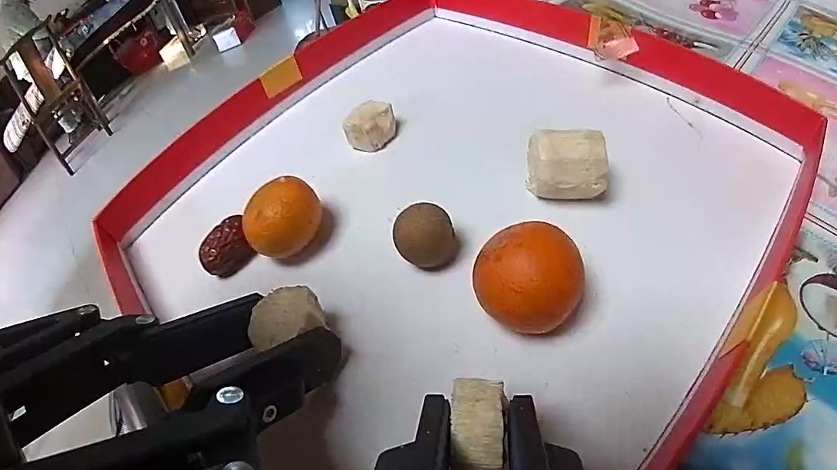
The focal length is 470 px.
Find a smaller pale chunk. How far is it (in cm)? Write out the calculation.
Pixel: (478, 425)
Endpoints: (451, 427), (504, 430)
Apparent span = sqrt((504 - 451)^2 + (430 - 427)^2) = 53 px
Physical span ≈ 1.2 cm
Distance = focal length * physical span / apparent span = 470 * 1.2 / 53 = 10.6 cm
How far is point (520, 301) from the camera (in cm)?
13.2
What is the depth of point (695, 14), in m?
0.29
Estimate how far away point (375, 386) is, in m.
0.15
